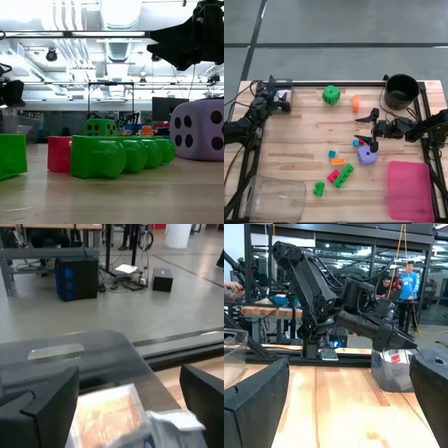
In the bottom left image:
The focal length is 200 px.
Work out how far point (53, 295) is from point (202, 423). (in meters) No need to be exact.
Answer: About 2.63 meters
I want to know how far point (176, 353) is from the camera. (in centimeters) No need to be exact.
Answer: About 30 centimeters
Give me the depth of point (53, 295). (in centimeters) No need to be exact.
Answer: About 254 centimeters
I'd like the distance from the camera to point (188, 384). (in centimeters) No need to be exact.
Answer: About 10 centimeters
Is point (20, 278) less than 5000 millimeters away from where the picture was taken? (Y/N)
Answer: Y
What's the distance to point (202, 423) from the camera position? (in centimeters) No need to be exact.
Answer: About 8 centimeters
